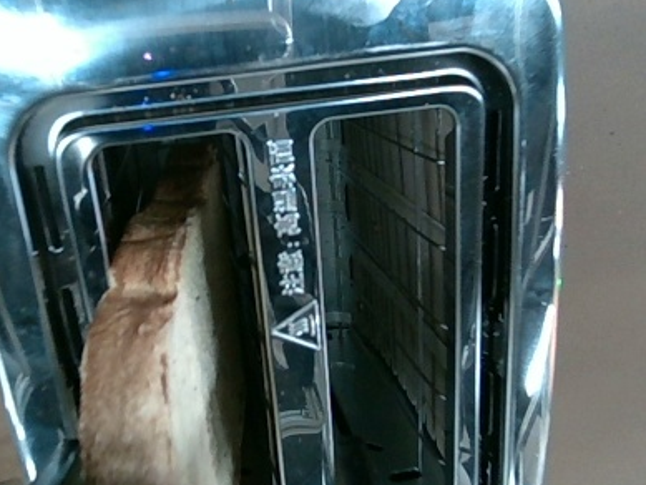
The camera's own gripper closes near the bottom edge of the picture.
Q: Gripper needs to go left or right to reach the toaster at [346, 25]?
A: right
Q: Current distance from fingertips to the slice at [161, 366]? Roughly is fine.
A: ~5 cm
